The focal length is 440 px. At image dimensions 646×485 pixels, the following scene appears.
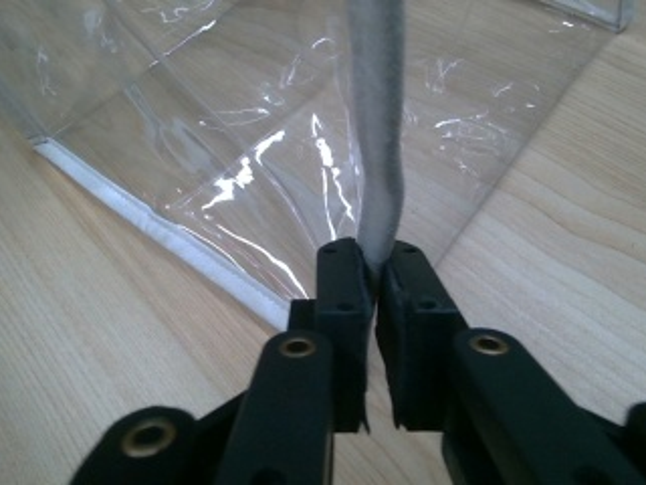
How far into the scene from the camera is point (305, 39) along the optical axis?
0.256 meters

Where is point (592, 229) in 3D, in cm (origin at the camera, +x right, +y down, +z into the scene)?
(11.2, -0.5, 18.0)

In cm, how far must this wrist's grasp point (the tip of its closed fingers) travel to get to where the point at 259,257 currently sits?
8.1

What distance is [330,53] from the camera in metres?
0.248

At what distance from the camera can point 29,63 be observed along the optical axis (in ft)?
0.863

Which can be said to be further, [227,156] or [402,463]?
[227,156]

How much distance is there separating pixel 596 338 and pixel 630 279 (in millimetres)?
30

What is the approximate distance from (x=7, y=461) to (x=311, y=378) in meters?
0.155

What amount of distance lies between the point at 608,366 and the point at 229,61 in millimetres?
236

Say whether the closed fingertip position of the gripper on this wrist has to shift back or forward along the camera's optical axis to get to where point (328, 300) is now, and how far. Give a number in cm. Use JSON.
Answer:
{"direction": "back", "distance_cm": 3.2}

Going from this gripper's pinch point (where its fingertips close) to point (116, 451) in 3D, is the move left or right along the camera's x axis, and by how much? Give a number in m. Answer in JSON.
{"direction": "left", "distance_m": 0.035}

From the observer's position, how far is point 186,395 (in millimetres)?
160

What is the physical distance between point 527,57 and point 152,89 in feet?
0.678

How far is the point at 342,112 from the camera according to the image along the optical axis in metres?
0.224

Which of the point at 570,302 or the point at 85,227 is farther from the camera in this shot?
the point at 85,227

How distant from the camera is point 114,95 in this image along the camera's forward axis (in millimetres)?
247

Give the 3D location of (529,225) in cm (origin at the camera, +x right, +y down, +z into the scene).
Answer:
(8.7, -0.7, 18.3)

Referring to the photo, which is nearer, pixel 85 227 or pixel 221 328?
pixel 221 328

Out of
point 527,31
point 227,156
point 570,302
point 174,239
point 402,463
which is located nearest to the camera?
point 402,463

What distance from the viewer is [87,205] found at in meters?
0.208

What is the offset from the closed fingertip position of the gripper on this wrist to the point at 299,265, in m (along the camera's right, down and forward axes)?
(-0.020, 0.003, 0.069)

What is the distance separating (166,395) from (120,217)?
0.284ft

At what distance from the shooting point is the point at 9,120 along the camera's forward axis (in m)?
0.242

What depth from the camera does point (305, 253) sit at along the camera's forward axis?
0.184 m

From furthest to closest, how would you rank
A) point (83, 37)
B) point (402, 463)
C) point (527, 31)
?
point (83, 37), point (527, 31), point (402, 463)

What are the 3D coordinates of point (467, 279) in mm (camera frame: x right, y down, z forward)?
(57, 15, 174)

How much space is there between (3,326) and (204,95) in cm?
14.5
